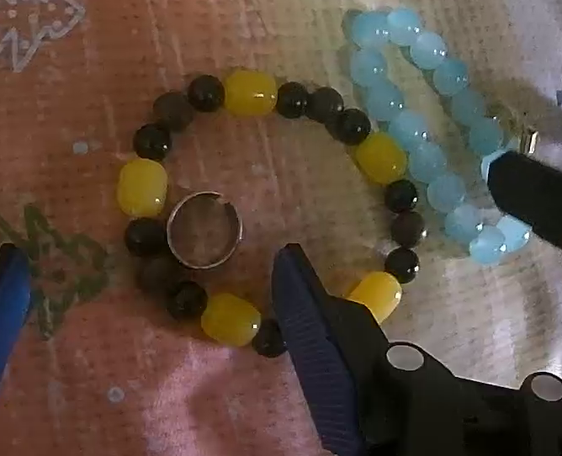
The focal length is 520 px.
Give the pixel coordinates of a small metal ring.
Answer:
[204,231]

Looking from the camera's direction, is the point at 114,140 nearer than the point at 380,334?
No

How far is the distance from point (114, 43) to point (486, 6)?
12.9 centimetres

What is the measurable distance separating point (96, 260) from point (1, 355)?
34 mm

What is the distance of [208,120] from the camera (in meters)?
0.129

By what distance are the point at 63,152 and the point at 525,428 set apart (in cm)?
11.4

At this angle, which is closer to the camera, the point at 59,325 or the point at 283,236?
the point at 59,325

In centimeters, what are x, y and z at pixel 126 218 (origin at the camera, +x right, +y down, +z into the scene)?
(-3.7, -0.2, 11.9)

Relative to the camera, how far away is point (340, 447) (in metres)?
0.081

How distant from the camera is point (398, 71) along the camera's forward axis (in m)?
0.148

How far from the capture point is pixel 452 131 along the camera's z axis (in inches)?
6.00

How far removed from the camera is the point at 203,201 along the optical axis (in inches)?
4.96

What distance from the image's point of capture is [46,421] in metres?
0.104

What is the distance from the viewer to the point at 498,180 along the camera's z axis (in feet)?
0.466

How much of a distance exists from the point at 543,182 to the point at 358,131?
0.179 ft

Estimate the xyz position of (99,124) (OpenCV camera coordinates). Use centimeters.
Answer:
(-4.4, -2.5, 11.9)

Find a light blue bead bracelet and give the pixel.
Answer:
(416, 125)

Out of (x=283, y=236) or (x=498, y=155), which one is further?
(x=498, y=155)

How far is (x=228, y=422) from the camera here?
12.2 centimetres
